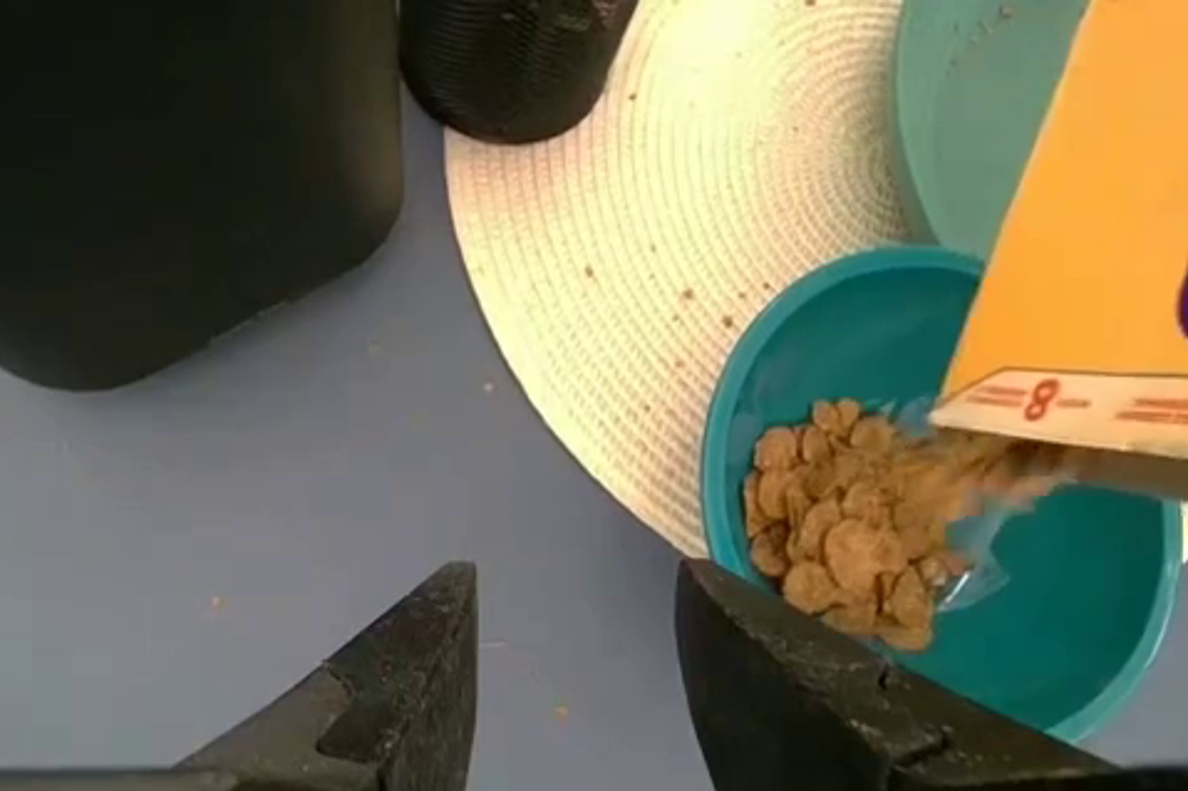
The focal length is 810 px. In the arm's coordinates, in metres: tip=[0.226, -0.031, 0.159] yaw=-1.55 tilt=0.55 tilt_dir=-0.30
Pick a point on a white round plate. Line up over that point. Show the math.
White round plate: pixel (708, 226)
Going straight down, the gripper lands at: (453, 593)
Offset right in the image: about 0.100 m
Offset up in the image: about 0.143 m
Image right, in the arm's axes = (cos(yaw), sin(yaw)) = (cos(-1.55), sin(-1.55)) = (0.021, -1.000)
Image up, in the arm's axes = (-sin(yaw), cos(yaw)) = (1.000, 0.021)
Move = offset right * image right + offset up * image up = 0.100 * (0.021, -1.000) + 0.143 * (1.000, 0.021) = (0.145, -0.097) m
Goal = tip + move = (0.226, -0.031) + (0.145, -0.097) = (0.371, -0.128) m
Distance to move = sqrt(0.145^2 + (-0.097)^2) = 0.174 m
Already lined up (within 0.02 m)? 0.174 >= 0.02, so no
